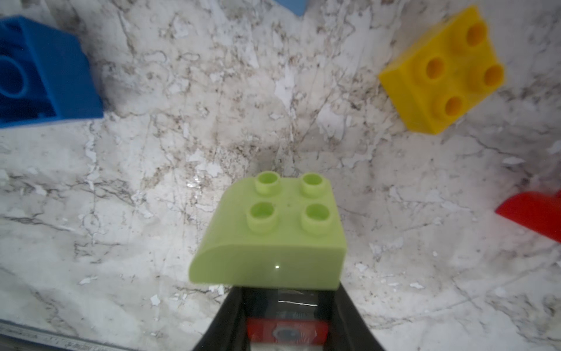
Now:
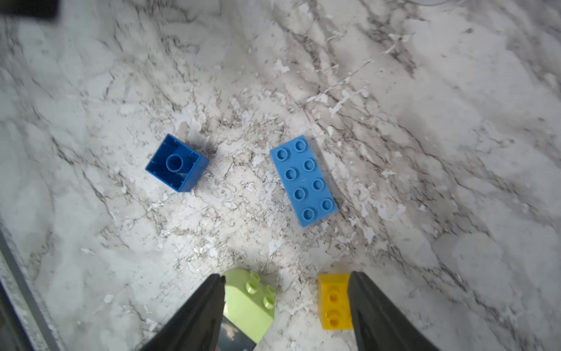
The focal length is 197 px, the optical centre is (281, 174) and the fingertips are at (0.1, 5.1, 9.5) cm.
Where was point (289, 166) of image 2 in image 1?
out of view
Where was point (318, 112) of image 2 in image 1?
out of view
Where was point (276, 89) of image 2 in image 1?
out of view
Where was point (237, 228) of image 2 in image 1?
[215, 110]
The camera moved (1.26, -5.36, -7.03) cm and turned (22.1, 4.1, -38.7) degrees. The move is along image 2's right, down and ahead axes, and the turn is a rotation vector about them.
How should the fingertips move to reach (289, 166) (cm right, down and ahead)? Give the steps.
In image 1: out of view, so can't triangulate
Depth: about 15.9 cm
Right of the camera = (x - centre x) * depth / focal length = (289 - 281) * 15.9 / 197 = 0.6 cm
Down from the camera = (y - centre y) * depth / focal length = (166 - 174) * 15.9 / 197 = -0.6 cm
Offset = (right, down, depth) - fingertips = (0.6, -0.6, 15.9) - (0.1, 5.1, 9.5) = (0.5, -5.7, 6.4) cm
Would the fingertips close on that exact spot? no
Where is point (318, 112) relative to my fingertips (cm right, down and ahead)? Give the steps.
In image 1: out of view, so can't triangulate
Depth: about 18.3 cm
Right of the camera: about 3.4 cm
Down from the camera: about -5.4 cm
Offset = (right, down, depth) - fingertips = (3.4, -5.4, 18.3) - (0.1, 5.1, 9.5) = (3.3, -10.5, 8.8) cm
Would the fingertips close on that exact spot? no
